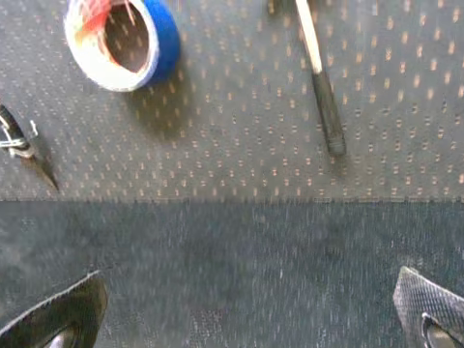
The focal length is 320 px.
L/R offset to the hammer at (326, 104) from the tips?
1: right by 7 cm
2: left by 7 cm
1
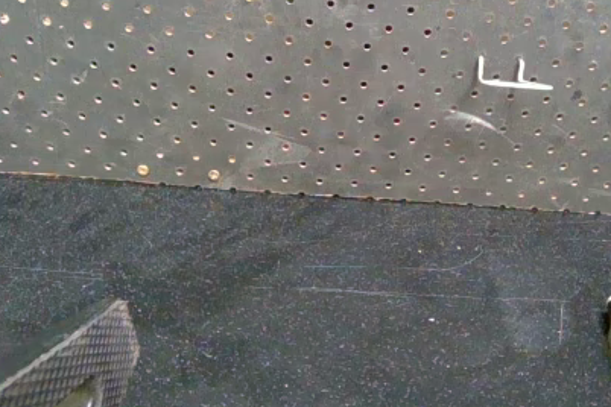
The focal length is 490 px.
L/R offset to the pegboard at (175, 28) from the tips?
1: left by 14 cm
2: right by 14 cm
1
